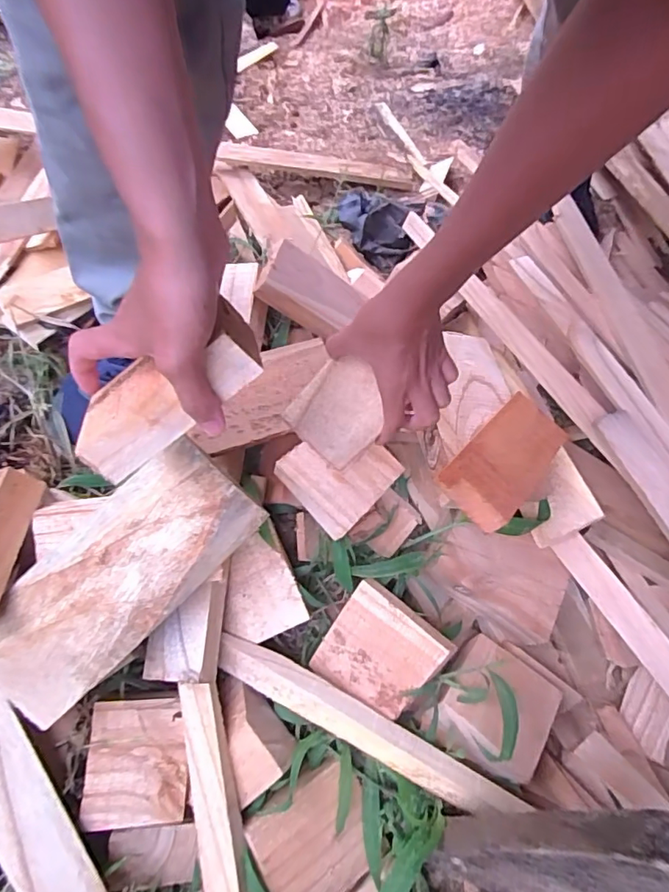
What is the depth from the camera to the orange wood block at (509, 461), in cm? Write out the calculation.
Edges: (549, 417), (459, 509)
Actual size parallel to the image plane ≈ 14.8 cm
Size in pixels = √((549 − 459)² + (509 − 417)²) = 129 px
Focal length ≈ 520 px
Distance = focal length × actual size ÷ size in pixels = 520 × 14.8 ÷ 129 = 59.7 cm
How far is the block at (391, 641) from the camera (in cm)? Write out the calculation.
Edges: (341, 609), (437, 674)
Actual size parallel to the image plane ≈ 12.9 cm
Size in pixels = √((437 − 341)² + (674 − 609)²) = 116 px
Distance = focal length × actual size ÷ size in pixels = 520 × 12.9 ÷ 116 = 57.8 cm
